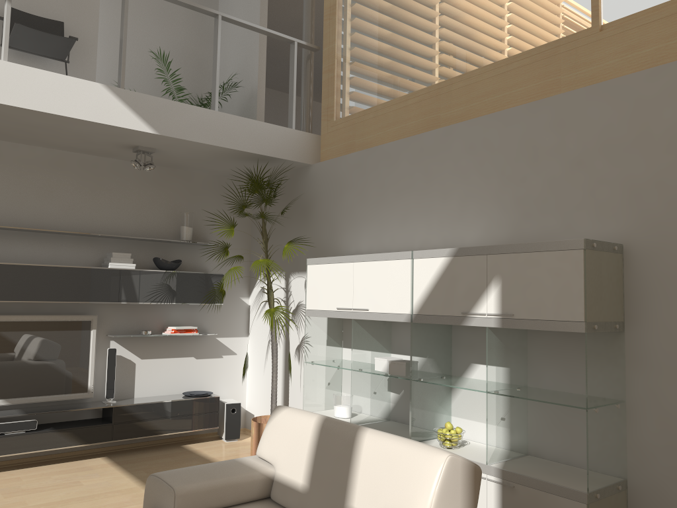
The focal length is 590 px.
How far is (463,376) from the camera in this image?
4012 millimetres

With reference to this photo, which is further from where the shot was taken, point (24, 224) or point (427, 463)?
point (24, 224)

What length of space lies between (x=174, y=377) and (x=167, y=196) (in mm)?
1792

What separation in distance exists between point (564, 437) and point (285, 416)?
1.64 metres

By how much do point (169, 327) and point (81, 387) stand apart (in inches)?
36.5

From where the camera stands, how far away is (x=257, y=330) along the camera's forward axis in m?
6.17

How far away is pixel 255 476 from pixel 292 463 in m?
0.20

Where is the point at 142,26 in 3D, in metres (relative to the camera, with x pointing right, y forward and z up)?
(-2.30, 6.88, 2.67)

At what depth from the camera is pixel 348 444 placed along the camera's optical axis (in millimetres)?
2615

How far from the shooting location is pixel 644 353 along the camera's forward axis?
3091 mm

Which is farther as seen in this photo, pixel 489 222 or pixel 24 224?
pixel 24 224

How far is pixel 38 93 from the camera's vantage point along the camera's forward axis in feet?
13.5

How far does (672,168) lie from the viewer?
304 cm

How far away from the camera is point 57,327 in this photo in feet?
16.6

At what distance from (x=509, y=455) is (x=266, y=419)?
2727mm

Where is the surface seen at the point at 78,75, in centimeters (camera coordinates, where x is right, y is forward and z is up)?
(-237, 535, 163)

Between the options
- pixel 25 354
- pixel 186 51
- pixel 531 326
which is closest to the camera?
pixel 531 326

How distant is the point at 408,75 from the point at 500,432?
2865 mm

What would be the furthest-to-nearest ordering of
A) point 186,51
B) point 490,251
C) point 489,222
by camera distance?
1. point 186,51
2. point 489,222
3. point 490,251

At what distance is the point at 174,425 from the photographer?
17.9ft

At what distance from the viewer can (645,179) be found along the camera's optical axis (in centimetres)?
314

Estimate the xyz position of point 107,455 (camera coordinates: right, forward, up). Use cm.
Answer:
(-206, 522, -179)

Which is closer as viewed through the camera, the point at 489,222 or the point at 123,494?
the point at 489,222
